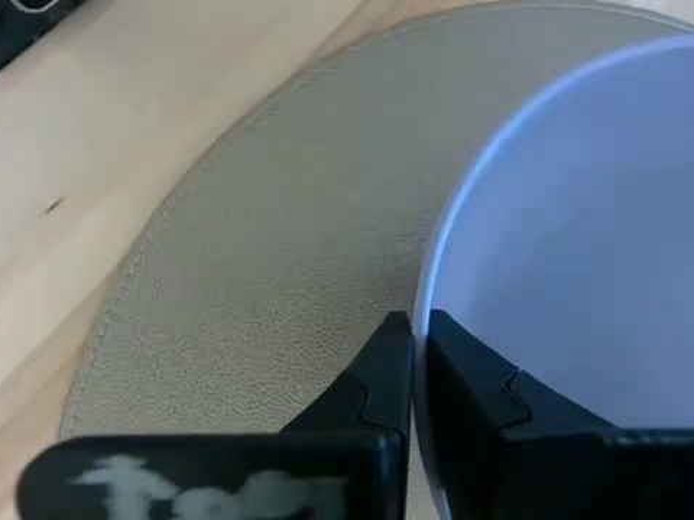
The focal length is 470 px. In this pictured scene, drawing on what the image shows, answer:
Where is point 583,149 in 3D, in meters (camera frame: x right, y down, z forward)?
(0.061, -0.029, 0.117)

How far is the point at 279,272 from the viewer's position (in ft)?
0.505

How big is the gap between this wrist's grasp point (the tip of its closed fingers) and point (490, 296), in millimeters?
27

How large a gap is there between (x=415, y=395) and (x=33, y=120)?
0.471ft

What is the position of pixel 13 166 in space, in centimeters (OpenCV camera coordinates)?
(-10.1, -2.9, 15.0)

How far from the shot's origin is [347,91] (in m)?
0.162

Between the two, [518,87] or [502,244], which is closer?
[502,244]

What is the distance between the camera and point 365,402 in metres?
0.065

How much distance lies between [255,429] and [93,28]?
0.138m

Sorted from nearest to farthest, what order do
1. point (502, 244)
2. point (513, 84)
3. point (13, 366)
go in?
point (502, 244), point (13, 366), point (513, 84)

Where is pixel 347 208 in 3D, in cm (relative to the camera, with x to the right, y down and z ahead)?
(0.1, -1.7, 15.8)

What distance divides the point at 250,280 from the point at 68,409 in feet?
0.212

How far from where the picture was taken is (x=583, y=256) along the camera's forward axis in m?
0.128

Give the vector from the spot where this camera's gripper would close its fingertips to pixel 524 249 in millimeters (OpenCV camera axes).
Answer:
(30, -20, 16)

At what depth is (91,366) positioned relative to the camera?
0.481 ft

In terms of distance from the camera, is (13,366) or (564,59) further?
(564,59)

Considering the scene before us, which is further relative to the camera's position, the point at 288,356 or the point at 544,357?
the point at 288,356

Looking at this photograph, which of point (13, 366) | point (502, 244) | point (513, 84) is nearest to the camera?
point (502, 244)

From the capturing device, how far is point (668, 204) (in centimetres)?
12.4

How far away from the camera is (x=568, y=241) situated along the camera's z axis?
0.415 feet

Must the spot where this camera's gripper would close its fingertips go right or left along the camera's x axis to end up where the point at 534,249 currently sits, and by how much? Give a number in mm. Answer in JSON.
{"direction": "right", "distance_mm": 33}

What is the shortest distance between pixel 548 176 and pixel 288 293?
86mm

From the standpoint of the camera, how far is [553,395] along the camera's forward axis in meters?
0.067

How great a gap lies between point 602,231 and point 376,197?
0.071 metres

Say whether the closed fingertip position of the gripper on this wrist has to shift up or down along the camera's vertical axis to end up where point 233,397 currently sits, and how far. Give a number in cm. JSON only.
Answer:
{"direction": "down", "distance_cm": 2.5}

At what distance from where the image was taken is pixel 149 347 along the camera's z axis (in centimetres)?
14.9

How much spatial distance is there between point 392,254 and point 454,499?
0.087 meters
